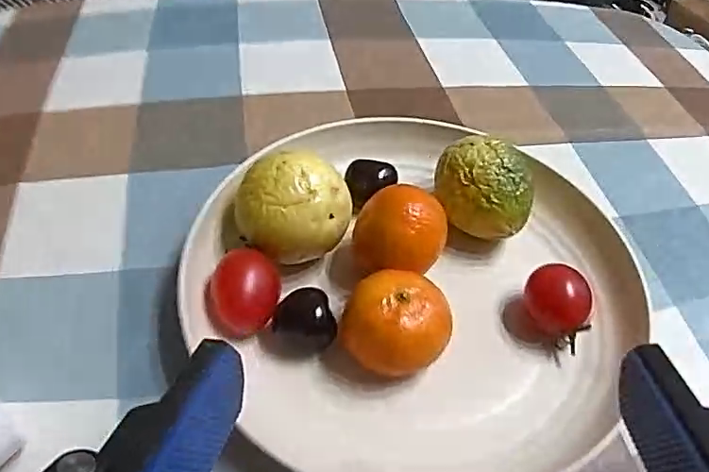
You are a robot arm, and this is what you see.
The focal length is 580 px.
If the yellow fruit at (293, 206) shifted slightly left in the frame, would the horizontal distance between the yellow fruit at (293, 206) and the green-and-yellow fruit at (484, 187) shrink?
no
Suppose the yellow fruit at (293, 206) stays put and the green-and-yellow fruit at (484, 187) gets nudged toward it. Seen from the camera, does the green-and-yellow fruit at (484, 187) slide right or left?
left
